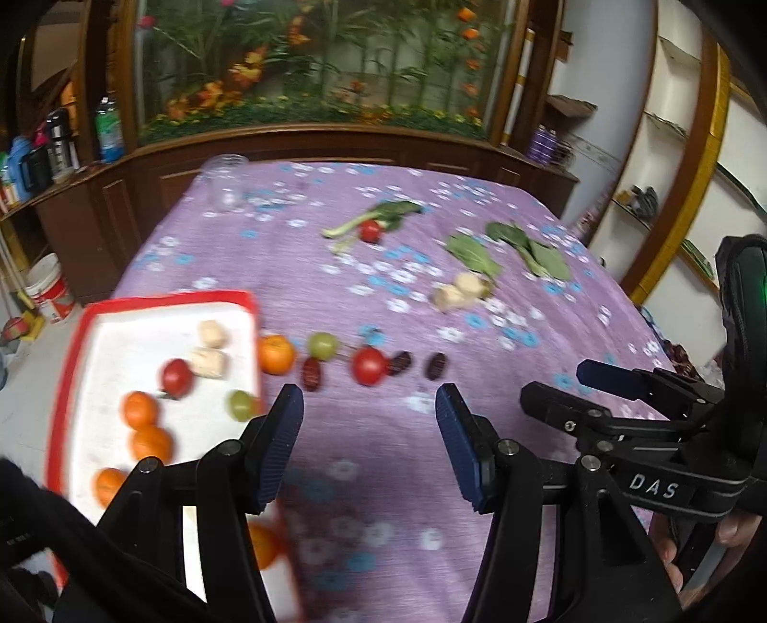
To put a marker next to the red tomato at x=368, y=362 on the side nearest the dark red round fruit at x=177, y=379, should it go on the left or right of the red tomato at x=368, y=362 in the photo?
Answer: left
If I'm looking into the lens and want the red tomato at x=368, y=362 moved next to the dark red round fruit at x=177, y=379, do I move it to my right or left?
Answer: right
If arms enter from the left and right edges of the photo and the nearer arm always does the grasp, should the right arm take the red-rimmed white tray at x=123, y=340?
Answer: no
